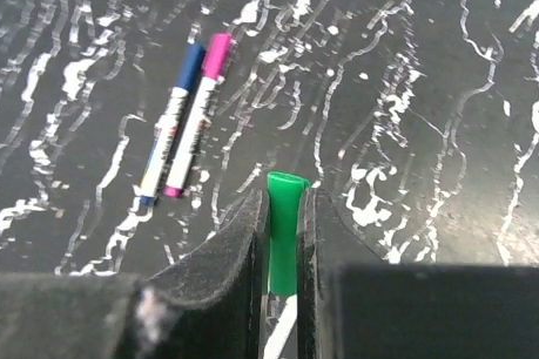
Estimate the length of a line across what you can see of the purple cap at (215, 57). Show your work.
Physical size ≈ 3.9 cm
Opposite edges: (209, 76), (224, 33)
Apparent size = √((224 − 209)² + (76 − 33)²) = 46 px
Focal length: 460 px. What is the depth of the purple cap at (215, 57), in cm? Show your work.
Depth = focal length × physical size / apparent size = 460 × 3.9 / 46 = 39.0 cm
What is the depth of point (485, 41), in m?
0.321
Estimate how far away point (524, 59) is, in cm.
30.9
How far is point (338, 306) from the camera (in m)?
0.042
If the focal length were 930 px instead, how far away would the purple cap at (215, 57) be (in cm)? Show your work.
Depth = focal length × physical size / apparent size = 930 × 3.9 / 46 = 78.8 cm
